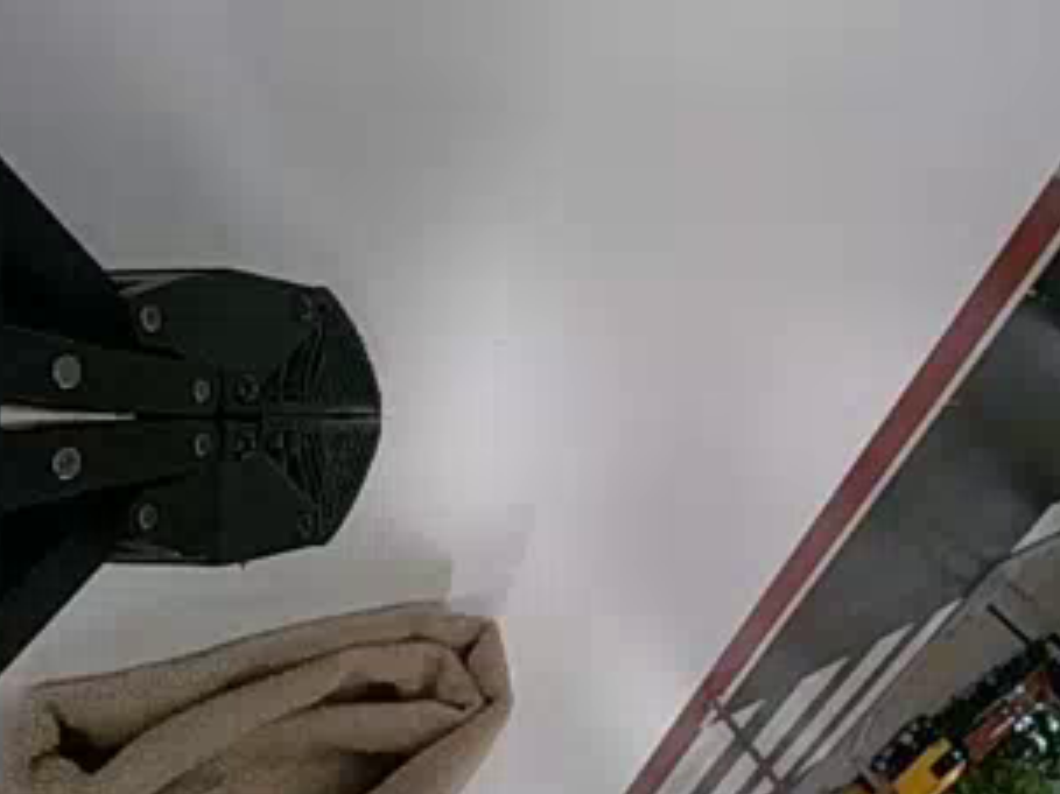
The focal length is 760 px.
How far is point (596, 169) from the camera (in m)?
0.240
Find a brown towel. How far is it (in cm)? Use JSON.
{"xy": [316, 729], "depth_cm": 30.9}
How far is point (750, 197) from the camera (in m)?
0.291
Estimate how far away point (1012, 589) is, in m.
7.085
